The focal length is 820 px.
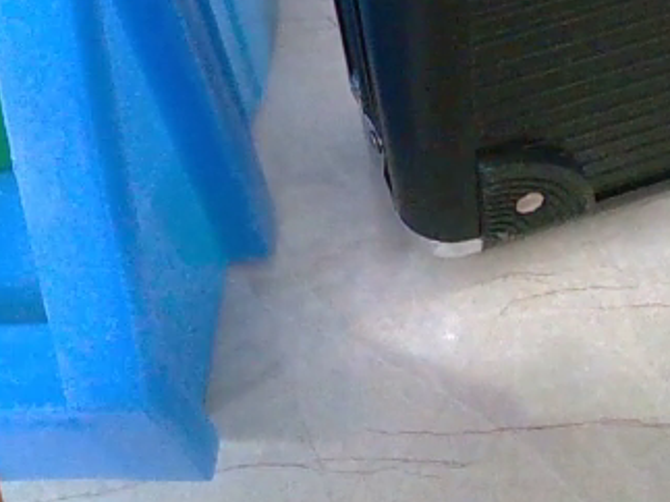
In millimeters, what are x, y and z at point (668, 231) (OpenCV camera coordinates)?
(78, -5, 185)

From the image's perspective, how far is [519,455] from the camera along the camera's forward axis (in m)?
0.163

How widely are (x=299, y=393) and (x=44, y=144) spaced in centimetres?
9.0

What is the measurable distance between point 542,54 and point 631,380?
0.075m

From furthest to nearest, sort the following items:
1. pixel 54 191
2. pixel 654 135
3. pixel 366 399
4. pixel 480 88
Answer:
pixel 366 399, pixel 654 135, pixel 480 88, pixel 54 191

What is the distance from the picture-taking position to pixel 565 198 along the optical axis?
0.524ft

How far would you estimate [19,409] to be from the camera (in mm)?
126

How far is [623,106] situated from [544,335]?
2.17 inches

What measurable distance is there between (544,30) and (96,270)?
0.249 ft

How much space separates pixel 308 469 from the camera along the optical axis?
16.9 centimetres

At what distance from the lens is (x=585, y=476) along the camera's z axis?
0.519 ft

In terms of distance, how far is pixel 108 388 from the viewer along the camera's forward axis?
4.79 inches

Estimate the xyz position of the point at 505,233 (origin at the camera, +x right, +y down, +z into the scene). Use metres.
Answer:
(0.035, -0.004, 0.166)

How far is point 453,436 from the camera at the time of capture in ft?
0.549

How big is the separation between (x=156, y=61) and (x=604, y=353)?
0.108m

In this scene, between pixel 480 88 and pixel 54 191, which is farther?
pixel 480 88

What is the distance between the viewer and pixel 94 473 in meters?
0.148

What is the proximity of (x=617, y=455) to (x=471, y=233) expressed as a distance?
0.170ft

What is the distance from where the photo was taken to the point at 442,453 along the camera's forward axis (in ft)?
0.544

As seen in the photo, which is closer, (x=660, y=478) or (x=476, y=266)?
(x=660, y=478)

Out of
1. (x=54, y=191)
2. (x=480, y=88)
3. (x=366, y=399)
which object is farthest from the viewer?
(x=366, y=399)

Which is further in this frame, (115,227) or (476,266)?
(476,266)

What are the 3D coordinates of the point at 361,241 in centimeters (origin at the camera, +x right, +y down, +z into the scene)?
(0.7, -0.2, 19.8)
